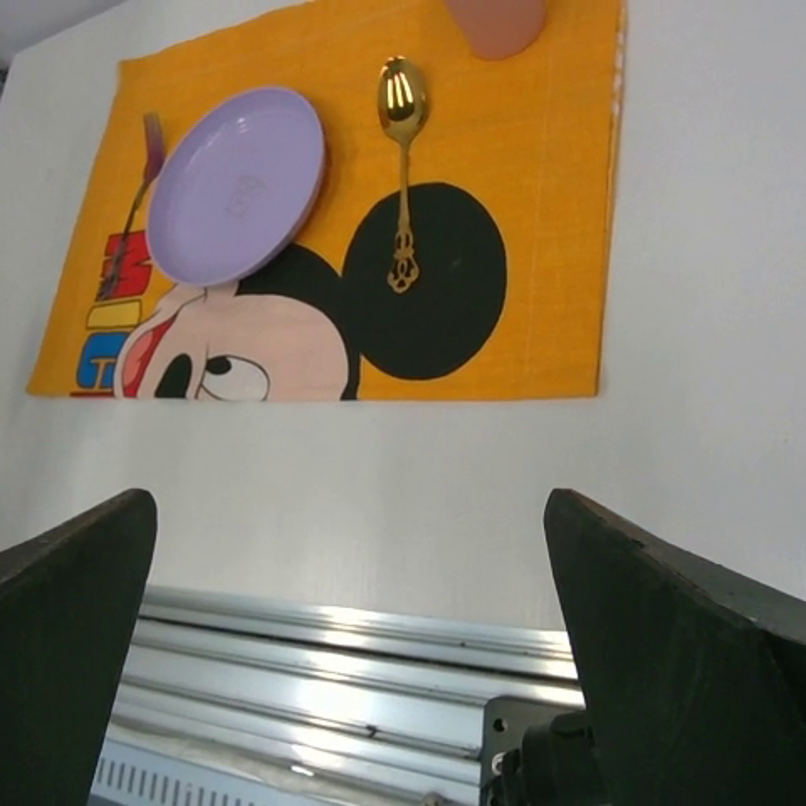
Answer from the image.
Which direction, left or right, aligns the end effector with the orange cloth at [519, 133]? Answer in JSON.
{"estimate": "right"}
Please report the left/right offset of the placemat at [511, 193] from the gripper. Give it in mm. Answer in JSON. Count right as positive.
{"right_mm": 111}
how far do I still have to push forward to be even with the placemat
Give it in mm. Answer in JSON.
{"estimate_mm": 341}
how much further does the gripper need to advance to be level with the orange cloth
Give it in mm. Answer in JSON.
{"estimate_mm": 385}
